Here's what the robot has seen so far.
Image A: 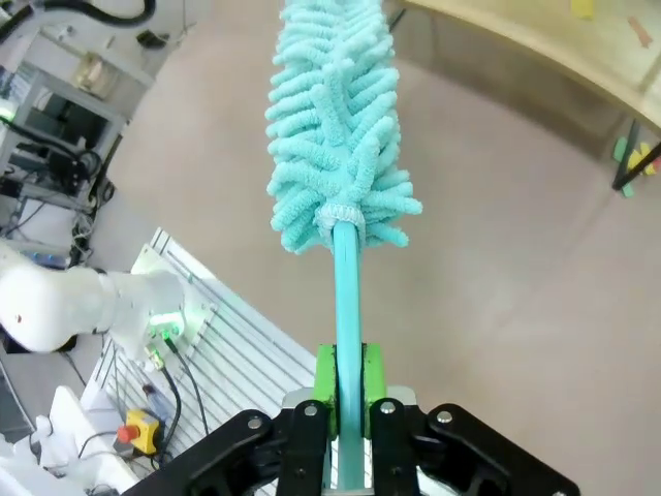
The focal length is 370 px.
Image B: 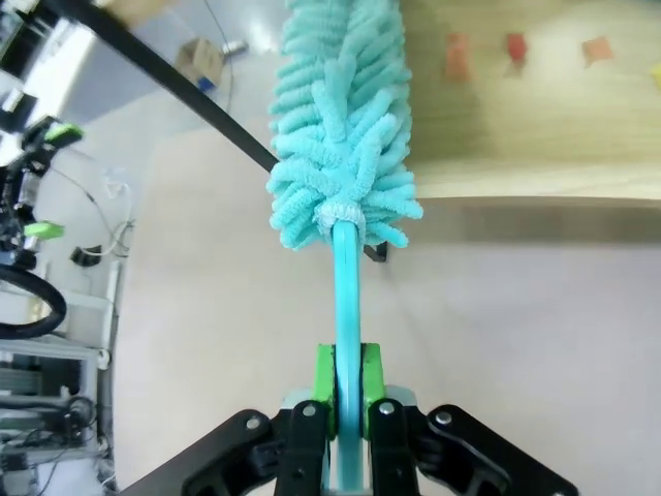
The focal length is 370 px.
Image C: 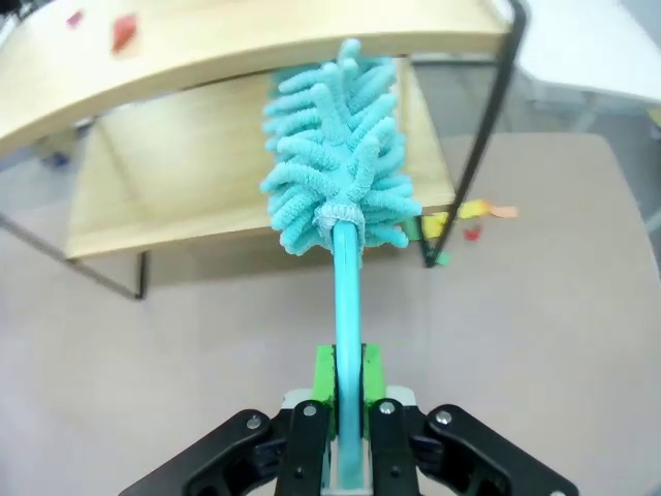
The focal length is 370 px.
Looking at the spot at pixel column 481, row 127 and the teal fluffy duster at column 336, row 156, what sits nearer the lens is the teal fluffy duster at column 336, row 156.
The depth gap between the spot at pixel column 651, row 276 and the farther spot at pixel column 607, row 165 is 7 cm.
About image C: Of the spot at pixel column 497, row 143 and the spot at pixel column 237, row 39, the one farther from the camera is the spot at pixel column 497, row 143.
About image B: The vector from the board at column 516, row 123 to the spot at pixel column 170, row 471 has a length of 25 cm.
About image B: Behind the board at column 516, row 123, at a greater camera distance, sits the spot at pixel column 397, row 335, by 16 cm.
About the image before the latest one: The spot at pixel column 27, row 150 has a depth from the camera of 27 cm.
